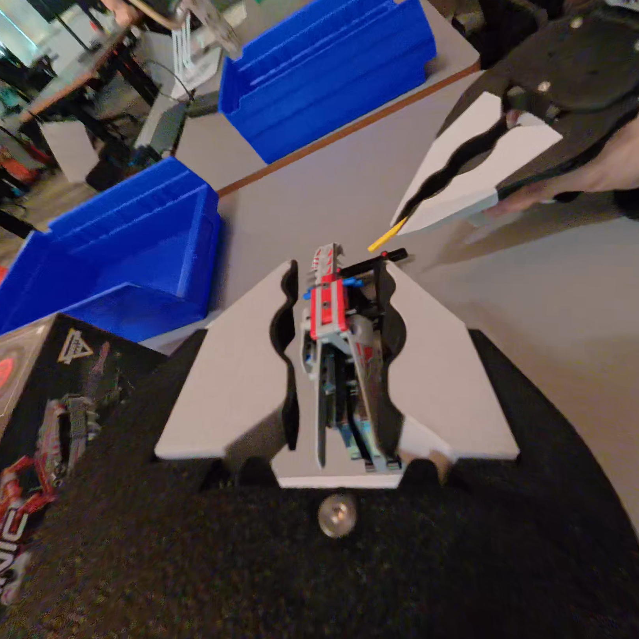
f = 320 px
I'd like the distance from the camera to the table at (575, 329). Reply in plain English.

Roughly 21.3 centimetres from the viewpoint.

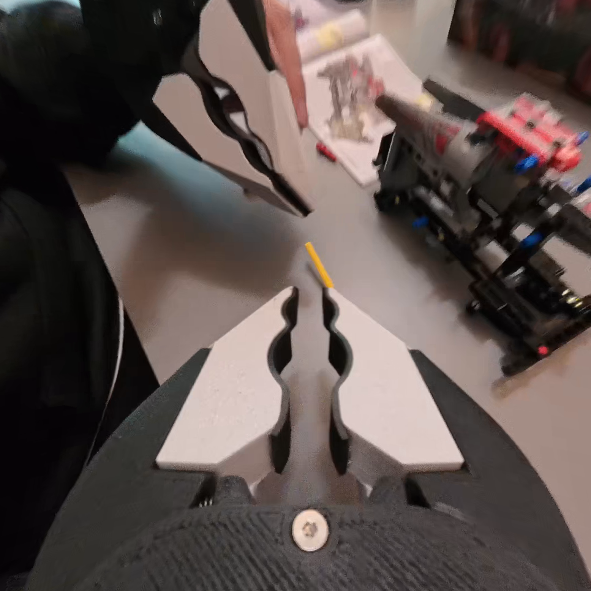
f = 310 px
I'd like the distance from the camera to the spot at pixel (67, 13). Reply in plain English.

Roughly 24.7 centimetres from the viewpoint.

